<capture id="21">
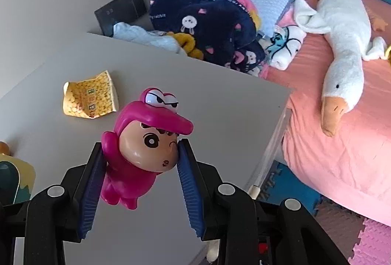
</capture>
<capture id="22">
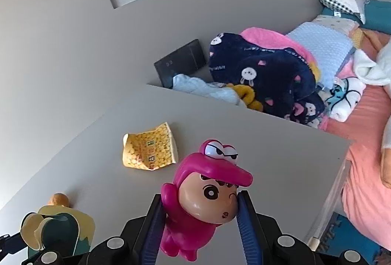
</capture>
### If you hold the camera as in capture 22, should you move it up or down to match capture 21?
down

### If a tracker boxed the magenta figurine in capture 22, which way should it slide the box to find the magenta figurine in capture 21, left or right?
left

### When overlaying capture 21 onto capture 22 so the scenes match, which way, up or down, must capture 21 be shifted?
down

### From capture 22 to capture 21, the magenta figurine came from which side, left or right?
right

